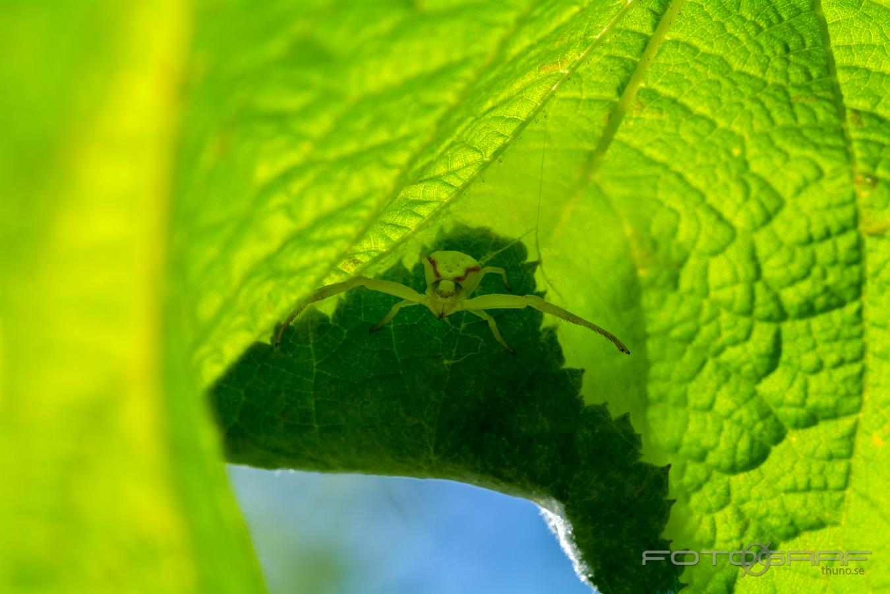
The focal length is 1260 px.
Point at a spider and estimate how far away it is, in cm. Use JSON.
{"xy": [449, 294], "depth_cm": 9.0}
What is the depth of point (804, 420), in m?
0.085
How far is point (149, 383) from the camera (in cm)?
4.6
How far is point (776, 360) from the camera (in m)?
0.085
